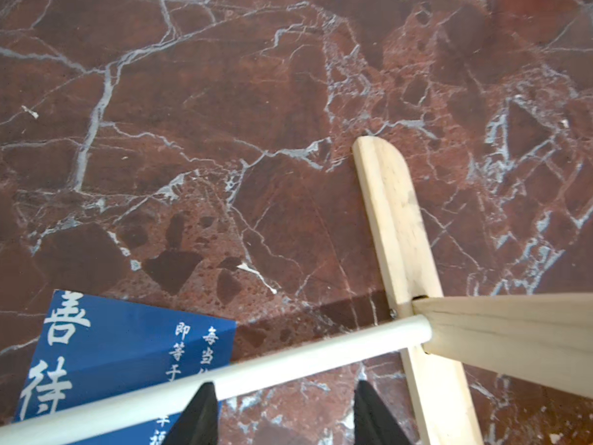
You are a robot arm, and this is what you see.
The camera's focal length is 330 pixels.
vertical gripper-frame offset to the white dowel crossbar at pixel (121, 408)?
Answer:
5.6 centimeters down
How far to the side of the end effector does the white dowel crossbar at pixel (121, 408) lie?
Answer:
7.5 centimeters to the left
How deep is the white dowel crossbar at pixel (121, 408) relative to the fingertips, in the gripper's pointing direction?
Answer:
3.5 centimeters
